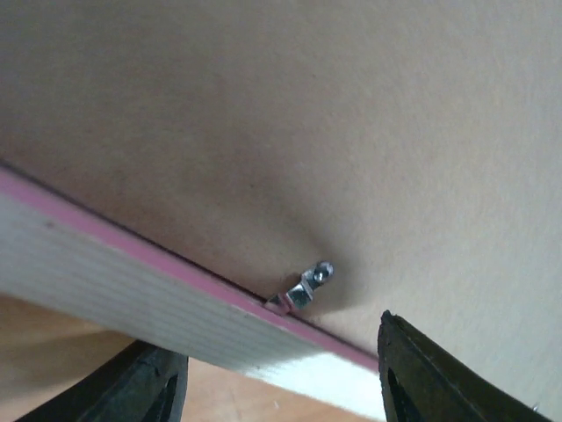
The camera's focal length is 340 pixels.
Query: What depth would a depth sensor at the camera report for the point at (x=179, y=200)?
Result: 8.2 centimetres
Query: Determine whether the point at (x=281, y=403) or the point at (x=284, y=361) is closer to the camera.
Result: the point at (x=284, y=361)
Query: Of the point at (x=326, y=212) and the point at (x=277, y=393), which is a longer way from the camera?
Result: the point at (x=277, y=393)
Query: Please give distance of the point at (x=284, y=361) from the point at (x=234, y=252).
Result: 3.4 centimetres
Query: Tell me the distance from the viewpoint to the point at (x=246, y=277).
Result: 9.7 centimetres
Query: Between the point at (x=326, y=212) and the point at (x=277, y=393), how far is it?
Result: 6.8 centimetres
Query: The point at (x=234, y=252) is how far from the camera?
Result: 9.3 centimetres
